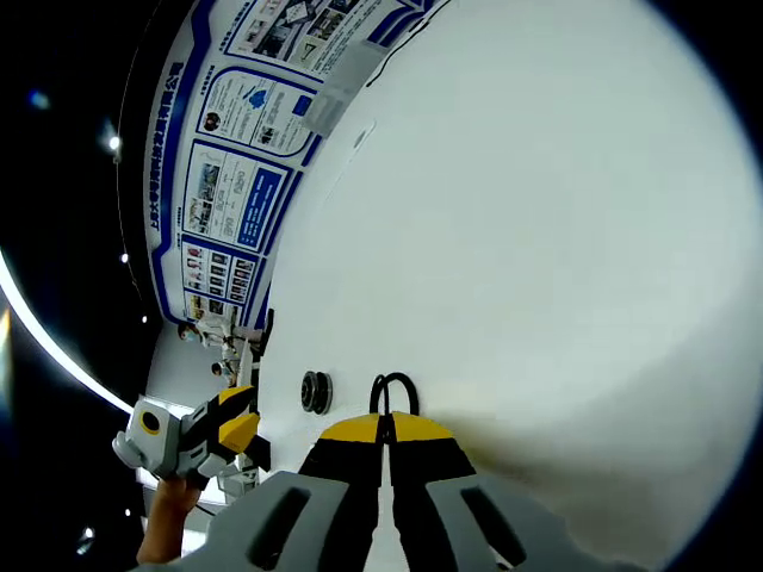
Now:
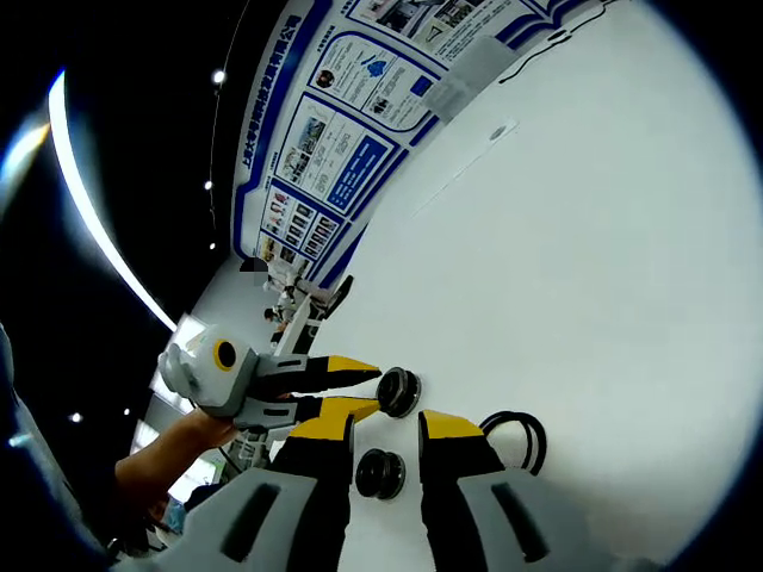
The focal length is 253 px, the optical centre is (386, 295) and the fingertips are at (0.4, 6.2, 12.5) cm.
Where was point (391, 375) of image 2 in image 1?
[305, 379]
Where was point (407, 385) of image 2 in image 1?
[318, 383]
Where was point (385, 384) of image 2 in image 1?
[303, 387]
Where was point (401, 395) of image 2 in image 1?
[315, 392]
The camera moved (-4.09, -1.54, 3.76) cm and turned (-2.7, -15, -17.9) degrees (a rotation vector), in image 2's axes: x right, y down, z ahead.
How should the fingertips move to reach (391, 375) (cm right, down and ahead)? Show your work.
Same point in image 1: (305, 379)
Lens distortion: too large to triangulate
Depth ≈ 20.7 cm
Right of the camera ≈ 0.5 cm
Down from the camera ≈ 6.9 cm
From the fingertips = (right, down, depth) - fingertips = (0.5, 6.9, 20.7) - (0.4, 6.2, 12.5) = (0.1, 0.7, 8.2) cm
Between the fingers? no
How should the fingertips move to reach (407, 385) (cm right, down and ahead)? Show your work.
Same point in image 1: (318, 383)
Lens distortion: too large to triangulate
Depth ≈ 19.0 cm
Right of the camera ≈ 1.7 cm
Down from the camera ≈ 7.1 cm
From the fingertips = (right, down, depth) - fingertips = (1.7, 7.1, 19.0) - (0.4, 6.2, 12.5) = (1.3, 0.9, 6.5) cm
Between the fingers? no
